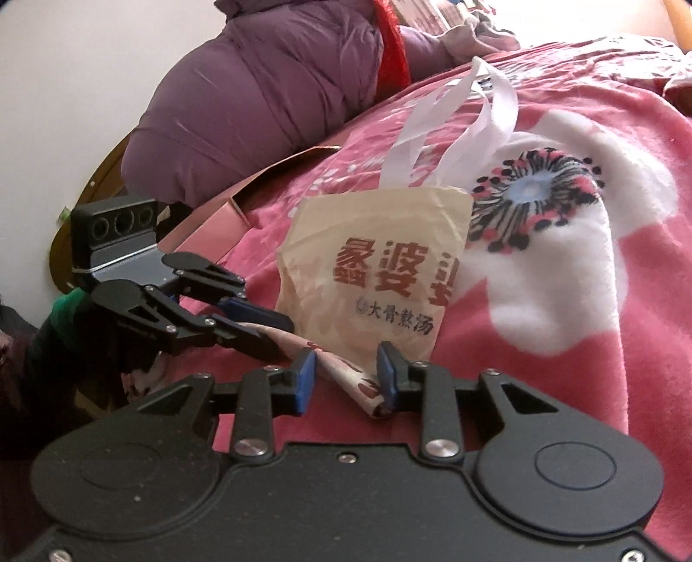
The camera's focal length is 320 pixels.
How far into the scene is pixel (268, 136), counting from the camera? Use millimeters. 704 mm
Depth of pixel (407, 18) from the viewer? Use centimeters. 165.3 cm
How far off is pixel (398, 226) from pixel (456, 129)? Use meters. 0.217 m
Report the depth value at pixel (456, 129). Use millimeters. 326 mm
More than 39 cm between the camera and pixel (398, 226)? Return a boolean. False
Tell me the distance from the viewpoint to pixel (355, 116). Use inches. 31.0 in
